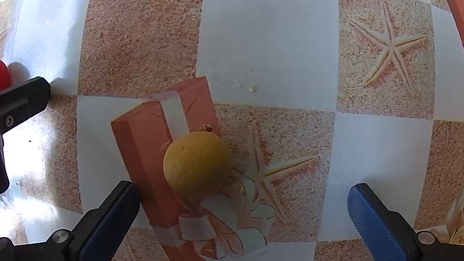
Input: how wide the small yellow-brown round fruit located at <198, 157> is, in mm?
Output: It measures about 32 millimeters.
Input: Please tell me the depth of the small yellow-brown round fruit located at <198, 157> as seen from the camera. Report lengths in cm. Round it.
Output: 10 centimeters or so.
